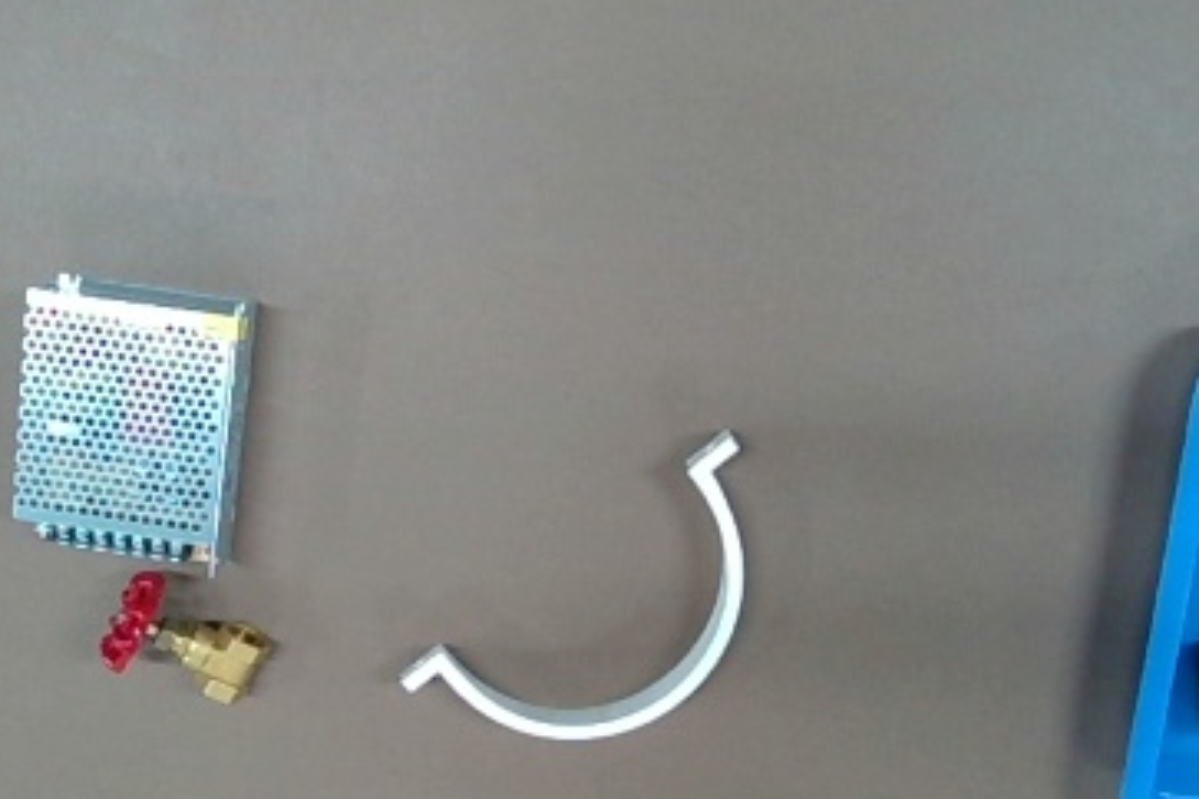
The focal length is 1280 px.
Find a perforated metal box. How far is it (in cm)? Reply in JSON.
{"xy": [133, 374], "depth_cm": 59.0}
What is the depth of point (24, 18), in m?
0.595
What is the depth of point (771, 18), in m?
0.580
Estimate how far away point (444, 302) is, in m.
0.612
